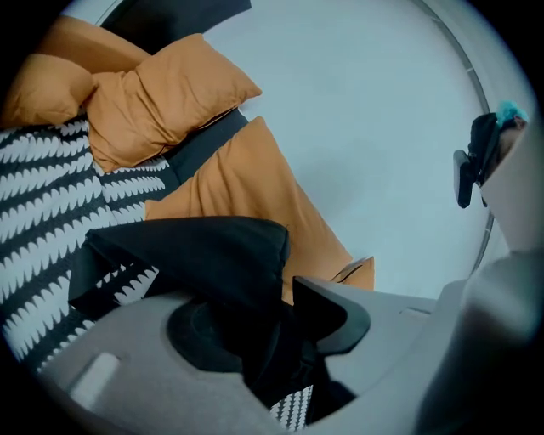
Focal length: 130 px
- From the viewpoint of this shot, is the point at <188, 115> under 7 inches away?
- No.
- Estimate how far from the lens the point at <326, 140> is.
- About 15.9 inches.
- Does the camera see the point at <161, 179> from a shorter distance than the point at <257, 165>?
- No.
- Checking: how far is the point at <297, 206> from my camera right now?
- About 10.9 inches.
- What is the distance between the camera and the point at <376, 263>?
- About 21.6 inches.
- how far apart the point at <326, 140> and the point at <297, 206>
- About 12.5 inches.
- depth from camera for the point at <342, 190>
- About 18.0 inches.
